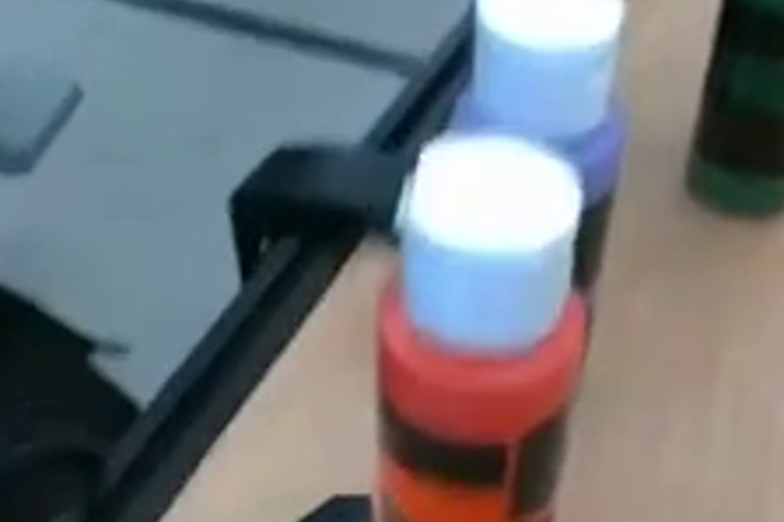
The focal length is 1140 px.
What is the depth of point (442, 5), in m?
2.031
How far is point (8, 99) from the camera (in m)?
0.657
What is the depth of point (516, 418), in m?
0.177
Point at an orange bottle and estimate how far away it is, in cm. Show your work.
Pixel: (484, 317)
Edges: (378, 366), (572, 395)
Size in the image = sqrt((572 - 378)^2 + (395 - 366)^2) = 196 px
Real size: about 3.1 cm
Depth = focal length * real size / size in the image = 1140 * 3.1 / 196 = 18.0 cm
